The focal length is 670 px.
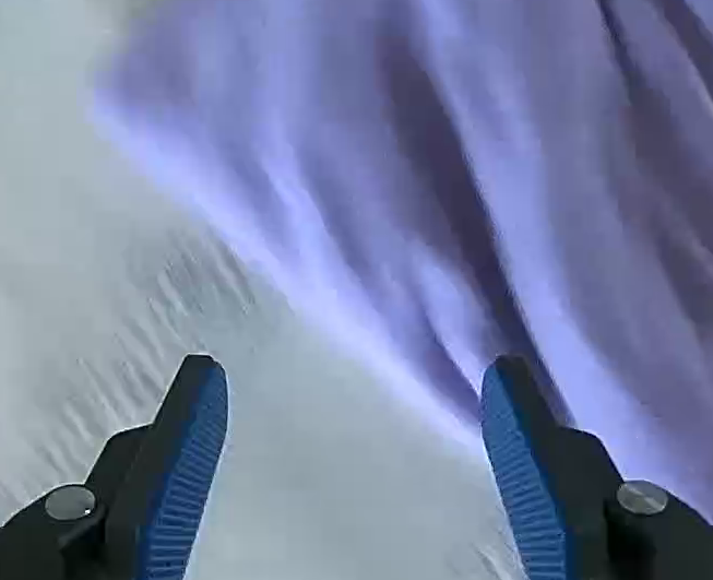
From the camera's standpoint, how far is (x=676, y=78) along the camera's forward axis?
208mm

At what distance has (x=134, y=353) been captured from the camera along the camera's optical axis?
0.697 ft

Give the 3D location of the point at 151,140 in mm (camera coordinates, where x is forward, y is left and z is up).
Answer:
(208, 67, 48)

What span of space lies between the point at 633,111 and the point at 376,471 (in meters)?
0.145

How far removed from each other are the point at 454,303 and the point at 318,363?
0.158 ft

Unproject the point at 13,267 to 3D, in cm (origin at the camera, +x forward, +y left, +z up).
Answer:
(21.5, 12.0, 0.5)

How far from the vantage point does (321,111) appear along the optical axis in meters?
0.202

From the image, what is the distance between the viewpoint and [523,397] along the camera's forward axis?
0.106m

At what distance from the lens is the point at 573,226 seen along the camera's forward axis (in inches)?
7.71

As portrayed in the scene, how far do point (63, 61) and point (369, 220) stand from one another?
134mm

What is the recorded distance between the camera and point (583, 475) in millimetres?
86

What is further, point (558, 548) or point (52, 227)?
point (52, 227)

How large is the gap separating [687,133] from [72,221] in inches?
8.42

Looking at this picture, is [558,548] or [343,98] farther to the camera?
[343,98]

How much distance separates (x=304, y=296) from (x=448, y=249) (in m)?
0.047

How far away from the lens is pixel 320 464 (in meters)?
0.209

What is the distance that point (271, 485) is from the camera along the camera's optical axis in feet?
0.683

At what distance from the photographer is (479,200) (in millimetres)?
200

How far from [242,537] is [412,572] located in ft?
0.181

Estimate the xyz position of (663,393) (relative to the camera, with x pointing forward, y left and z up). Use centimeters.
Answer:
(19.2, -9.4, -3.4)
